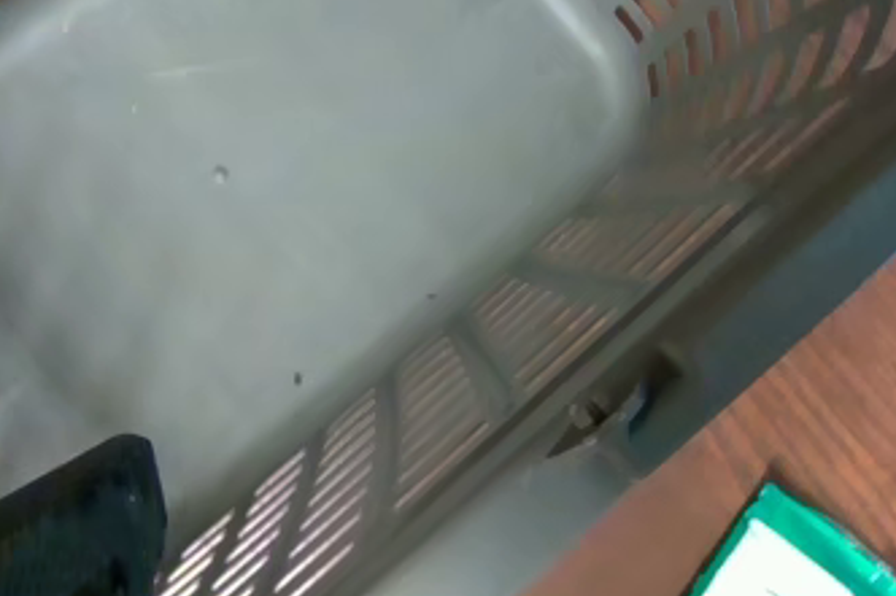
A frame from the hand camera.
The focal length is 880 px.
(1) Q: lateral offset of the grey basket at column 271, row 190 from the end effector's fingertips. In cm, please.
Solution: left 12.3 cm
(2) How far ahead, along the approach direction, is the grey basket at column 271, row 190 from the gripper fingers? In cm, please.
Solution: 28.9 cm
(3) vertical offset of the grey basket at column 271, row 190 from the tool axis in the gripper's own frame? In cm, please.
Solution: down 11.3 cm
